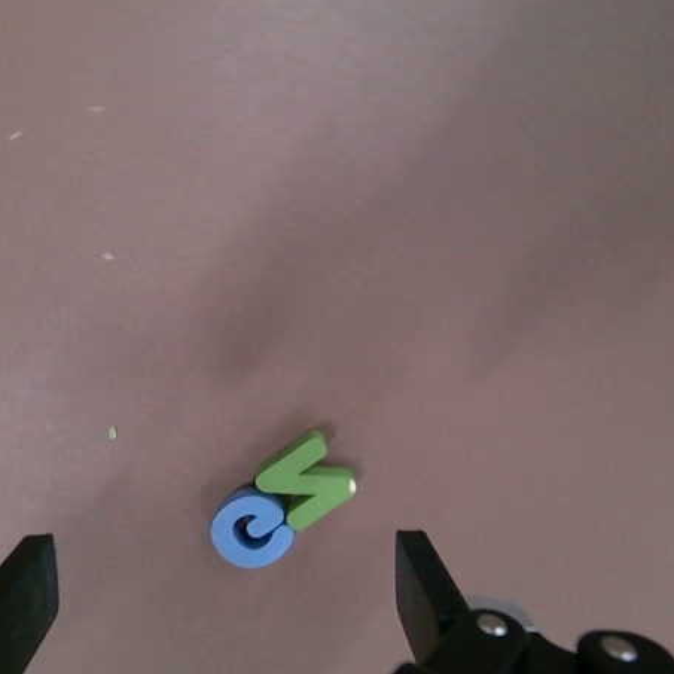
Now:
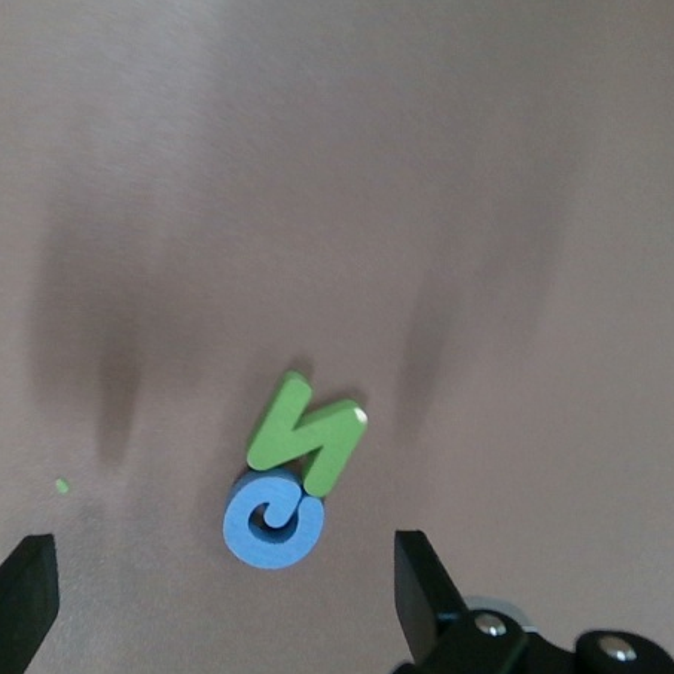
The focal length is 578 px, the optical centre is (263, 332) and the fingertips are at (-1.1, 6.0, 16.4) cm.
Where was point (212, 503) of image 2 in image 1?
[213, 497]
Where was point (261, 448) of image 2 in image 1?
[269, 476]
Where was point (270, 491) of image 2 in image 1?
[261, 508]
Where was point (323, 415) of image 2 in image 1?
[325, 473]
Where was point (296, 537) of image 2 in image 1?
[263, 551]
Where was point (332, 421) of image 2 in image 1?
[329, 481]
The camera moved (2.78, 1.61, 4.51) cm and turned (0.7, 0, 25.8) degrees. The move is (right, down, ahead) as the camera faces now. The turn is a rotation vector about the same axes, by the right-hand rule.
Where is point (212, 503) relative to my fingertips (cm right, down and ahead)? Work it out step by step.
Match in image 1: (213, 497)
Lens distortion: small
Without the rotation = (213, 497) rotated by (-0.7, 0, -25.8) degrees = (291, 510)
Shift in x = 291 − 212 = 79 px
Pixels from centre = 291 − 263 = 28 px
Depth = (focal length × move right − pixels from centre × move ahead) ÷ shift = (578 × 2.78 − 28 × 4.51) ÷ 79 = (1606.84 − 126.28) ÷ 79 = 1480.56 ÷ 79 = 18.7 cm
Right of the camera = (x − centre x) × depth ÷ focal length = (212 − 263) × 18.7 ÷ 578 = -1.6 cm
Down from the camera = (y − centre y) × depth ÷ focal length = (503 − 332) × 18.7 ÷ 578 = 5.5 cm
From the fingertips = (right, down, depth) − fingertips = (-1.6, 5.5, 18.7) − (-1.1, 6.0, 16.4) = (-0.5, -0.5, 2.3) cm
If I closed now, would that point be between the fingertips? no
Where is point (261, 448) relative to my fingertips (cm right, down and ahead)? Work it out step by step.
Match in image 1: (269, 476)
Lens distortion: small
Without the rotation = (269, 476) rotated by (-0.7, 0, -25.8) degrees = (333, 466)
Shift in x = 333 − 261 = 72 px
Pixels from centre = 333 − 263 = 70 px
Depth = (focal length × move right − pixels from centre × move ahead) ÷ shift = (578 × 2.78 − 70 × 4.51) ÷ 72 = (1606.84 − 315.7) ÷ 72 = 1291.14 ÷ 72 = 17.9 cm
Right of the camera = (x − centre x) × depth ÷ focal length = (261 − 263) × 17.9 ÷ 578 = -0.1 cm
Down from the camera = (y − centre y) × depth ÷ focal length = (448 − 332) × 17.9 ÷ 578 = 3.6 cm
From the fingertips = (right, down, depth) − fingertips = (-0.1, 3.6, 17.9) − (-1.1, 6.0, 16.4) = (1.0, -2.4, 1.5) cm
If I closed now, would that point be between the fingertips? no
